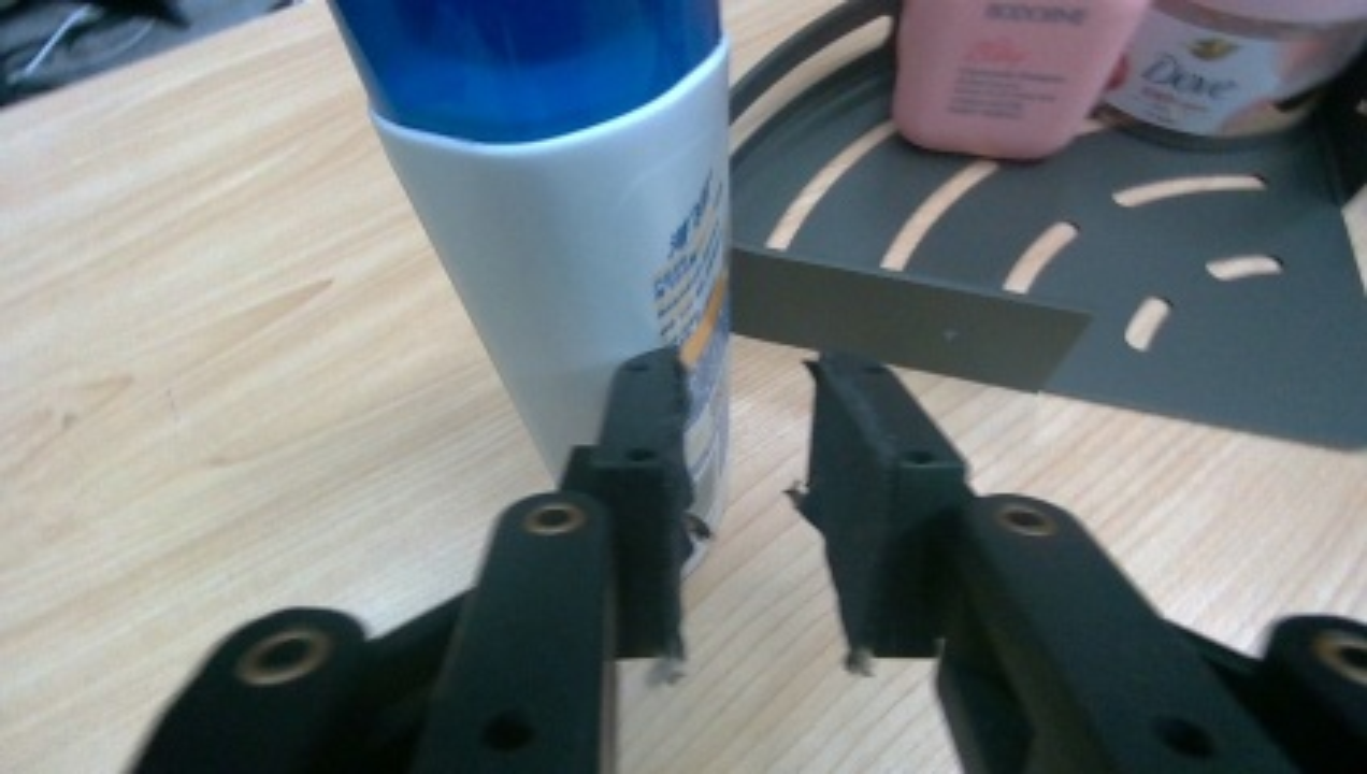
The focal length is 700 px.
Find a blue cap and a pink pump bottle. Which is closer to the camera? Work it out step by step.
Blue cap: pixel (543, 66), depth ≈ 8.1 cm
Pink pump bottle: pixel (1013, 72), depth ≈ 23.2 cm
Compare the depths: 8.1 < 23.2
Closer: blue cap
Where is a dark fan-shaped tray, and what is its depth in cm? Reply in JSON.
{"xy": [1226, 359], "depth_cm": 21.7}
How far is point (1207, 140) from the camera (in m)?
0.260
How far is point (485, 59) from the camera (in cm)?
7.9
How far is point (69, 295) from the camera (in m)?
0.259
